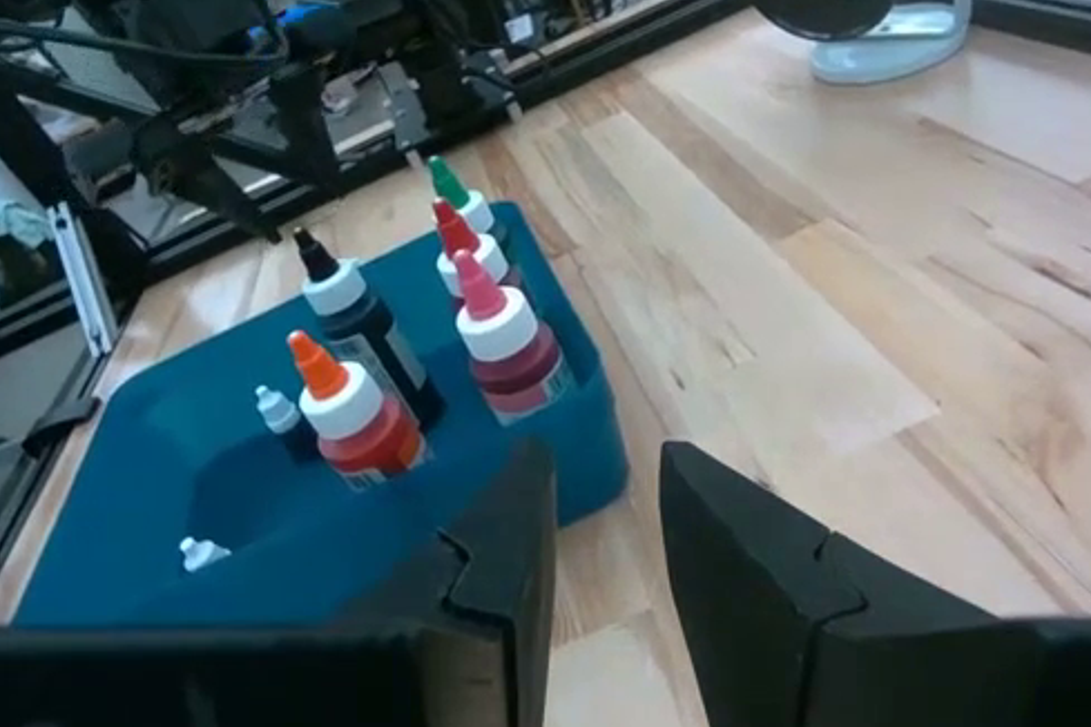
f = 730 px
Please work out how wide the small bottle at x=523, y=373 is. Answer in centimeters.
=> Approximately 2.7 cm
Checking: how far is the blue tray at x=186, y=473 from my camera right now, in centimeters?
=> Approximately 41.3 cm
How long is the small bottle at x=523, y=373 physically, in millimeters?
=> Approximately 63 mm
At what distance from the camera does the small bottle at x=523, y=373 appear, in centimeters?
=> Approximately 25.8 cm
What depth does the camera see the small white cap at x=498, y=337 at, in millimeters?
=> Approximately 252 mm
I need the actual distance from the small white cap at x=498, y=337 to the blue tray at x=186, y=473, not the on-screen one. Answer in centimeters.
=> Approximately 25.8 cm
